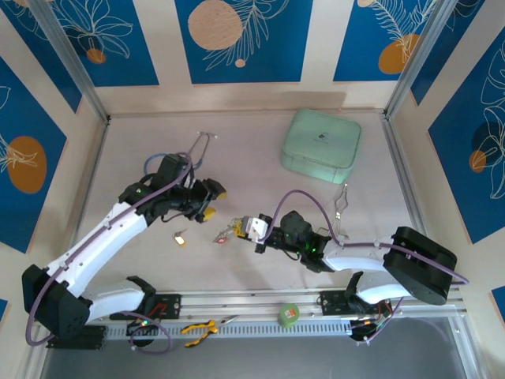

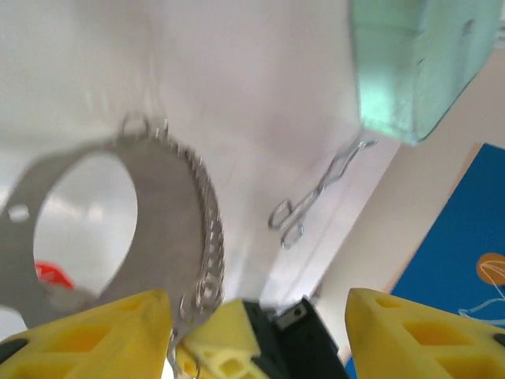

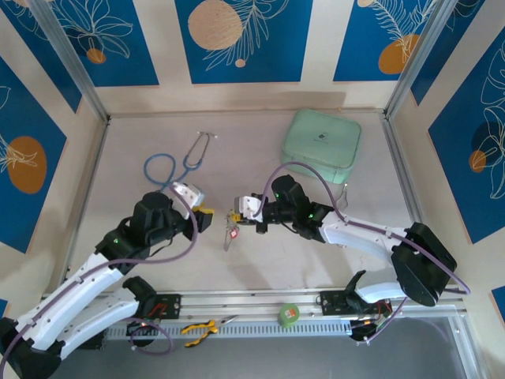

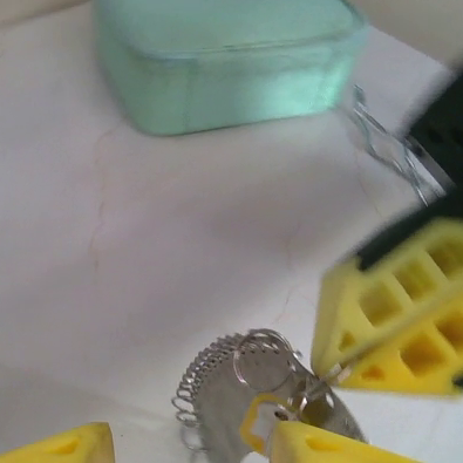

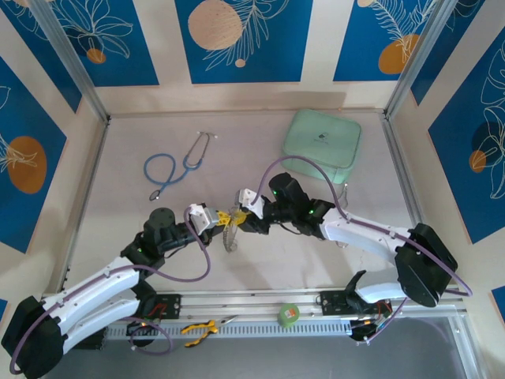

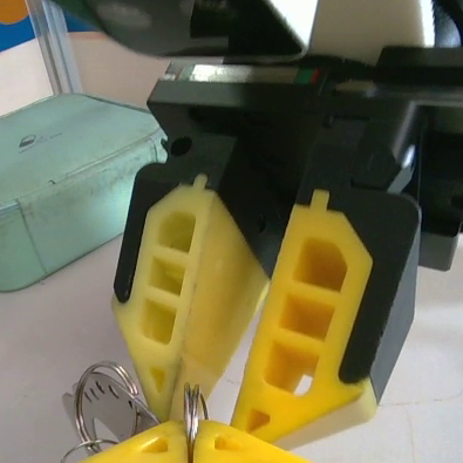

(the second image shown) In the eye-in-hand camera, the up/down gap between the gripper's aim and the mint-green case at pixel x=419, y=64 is 4.8 cm up.
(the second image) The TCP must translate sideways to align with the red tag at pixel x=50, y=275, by 16.6 cm left.
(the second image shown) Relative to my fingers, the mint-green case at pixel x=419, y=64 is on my right.
